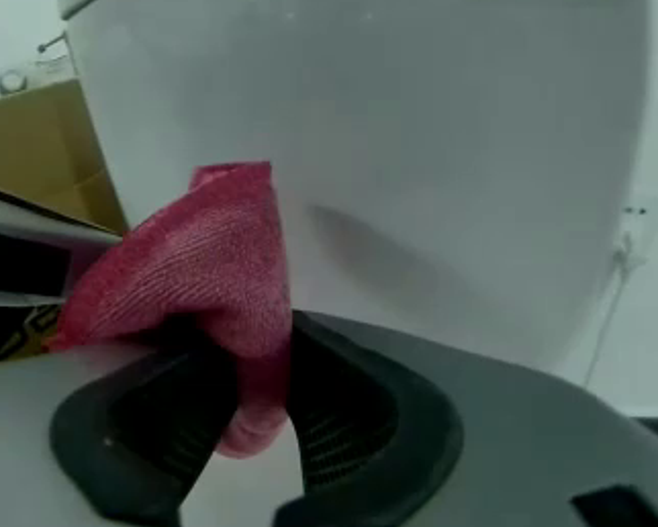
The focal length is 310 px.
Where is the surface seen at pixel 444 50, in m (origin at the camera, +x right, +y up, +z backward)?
(0.044, 0.070, -0.089)

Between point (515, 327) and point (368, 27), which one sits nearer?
point (368, 27)

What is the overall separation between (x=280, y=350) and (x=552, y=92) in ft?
0.404

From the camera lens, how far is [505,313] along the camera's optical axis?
0.500ft

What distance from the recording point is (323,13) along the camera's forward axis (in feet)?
0.299

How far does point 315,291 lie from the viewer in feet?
0.641

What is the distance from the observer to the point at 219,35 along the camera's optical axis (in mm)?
109

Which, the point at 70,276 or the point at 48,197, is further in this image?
the point at 48,197

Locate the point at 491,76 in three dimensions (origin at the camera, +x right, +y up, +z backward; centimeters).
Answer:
(5.9, 5.9, -9.0)

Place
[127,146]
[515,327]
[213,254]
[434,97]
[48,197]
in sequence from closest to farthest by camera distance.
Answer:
[213,254], [434,97], [515,327], [127,146], [48,197]

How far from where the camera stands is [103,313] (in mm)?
76

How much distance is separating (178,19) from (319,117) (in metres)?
0.092

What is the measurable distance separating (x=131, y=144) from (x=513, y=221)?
0.241 m

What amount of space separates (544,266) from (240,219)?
12.8 cm

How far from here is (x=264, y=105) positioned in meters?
0.127

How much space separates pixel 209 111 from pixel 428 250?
13.1 cm

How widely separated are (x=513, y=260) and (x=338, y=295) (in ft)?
0.312

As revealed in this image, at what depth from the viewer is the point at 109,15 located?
4.65 inches

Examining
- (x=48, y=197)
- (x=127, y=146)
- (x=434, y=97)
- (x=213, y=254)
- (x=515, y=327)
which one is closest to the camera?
(x=213, y=254)

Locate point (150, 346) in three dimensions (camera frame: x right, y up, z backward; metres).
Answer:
(-0.049, -0.026, -0.081)

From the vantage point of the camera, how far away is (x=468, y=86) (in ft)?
0.311

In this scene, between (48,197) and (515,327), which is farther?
(48,197)

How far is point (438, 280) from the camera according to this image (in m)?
0.154
